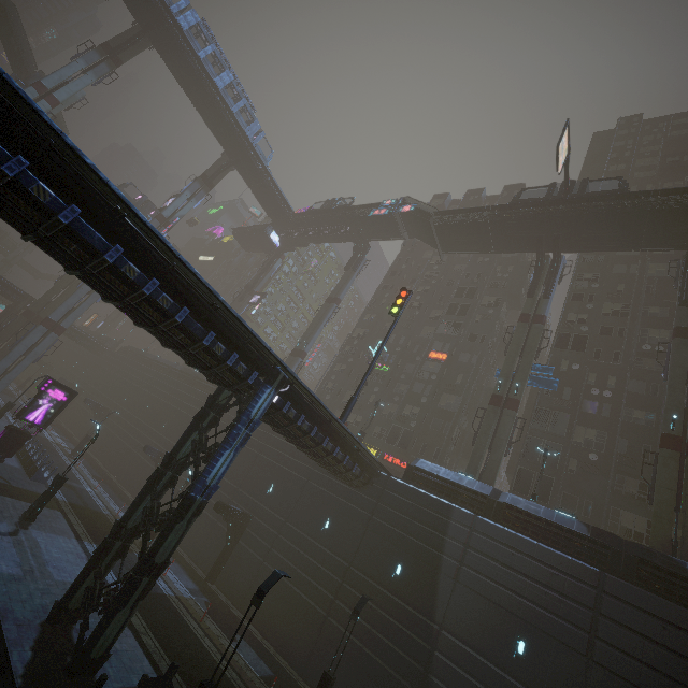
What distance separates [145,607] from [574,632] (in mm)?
20330

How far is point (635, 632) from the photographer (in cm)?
1496

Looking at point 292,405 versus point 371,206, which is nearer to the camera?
point 292,405

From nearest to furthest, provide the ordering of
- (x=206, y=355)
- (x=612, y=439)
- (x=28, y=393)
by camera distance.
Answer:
(x=206, y=355), (x=612, y=439), (x=28, y=393)

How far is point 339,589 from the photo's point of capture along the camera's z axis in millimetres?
21125

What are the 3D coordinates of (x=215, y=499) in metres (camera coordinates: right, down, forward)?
(-10.88, 13.16, 29.14)

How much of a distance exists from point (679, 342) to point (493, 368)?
2027cm

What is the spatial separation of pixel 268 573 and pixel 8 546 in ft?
46.8

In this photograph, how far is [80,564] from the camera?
17.2m

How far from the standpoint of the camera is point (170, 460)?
14938 millimetres

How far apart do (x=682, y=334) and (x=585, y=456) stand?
1178 cm

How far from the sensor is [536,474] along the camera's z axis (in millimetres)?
28688

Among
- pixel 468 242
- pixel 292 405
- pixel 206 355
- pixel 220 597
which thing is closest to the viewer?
pixel 206 355

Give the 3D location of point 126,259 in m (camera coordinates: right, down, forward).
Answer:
(-6.54, -2.54, 10.34)

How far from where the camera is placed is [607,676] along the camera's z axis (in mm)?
14648

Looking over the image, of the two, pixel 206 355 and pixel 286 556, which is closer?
pixel 206 355

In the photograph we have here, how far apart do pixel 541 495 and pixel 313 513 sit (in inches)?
723

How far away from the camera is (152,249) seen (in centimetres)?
1062

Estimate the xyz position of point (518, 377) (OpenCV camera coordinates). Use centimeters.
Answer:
(1459, 283, 2873)

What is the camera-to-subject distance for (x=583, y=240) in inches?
1230

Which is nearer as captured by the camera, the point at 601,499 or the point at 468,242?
the point at 601,499

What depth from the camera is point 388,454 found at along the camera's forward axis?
37000mm

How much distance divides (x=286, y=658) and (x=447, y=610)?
393 inches
